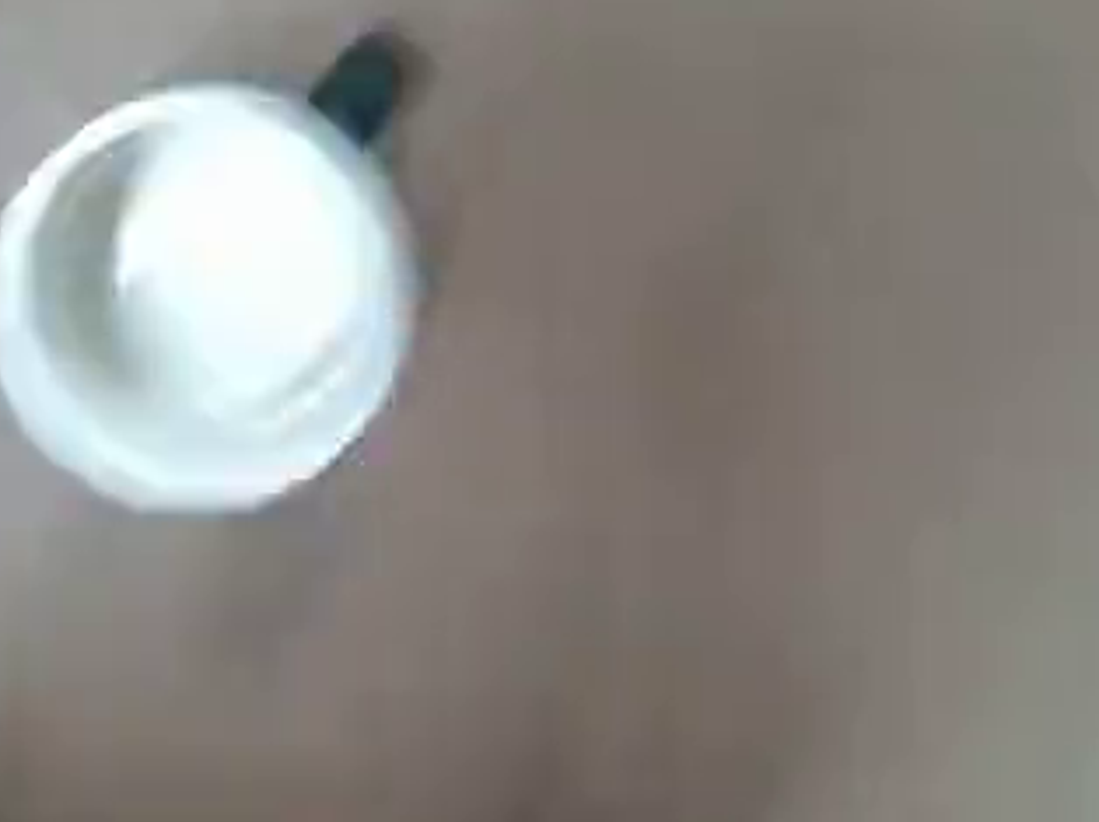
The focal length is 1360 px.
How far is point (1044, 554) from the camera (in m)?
0.470
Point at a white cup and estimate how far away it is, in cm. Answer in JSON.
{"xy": [204, 264], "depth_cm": 39.3}
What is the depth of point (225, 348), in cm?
40.2
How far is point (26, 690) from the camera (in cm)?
43.3
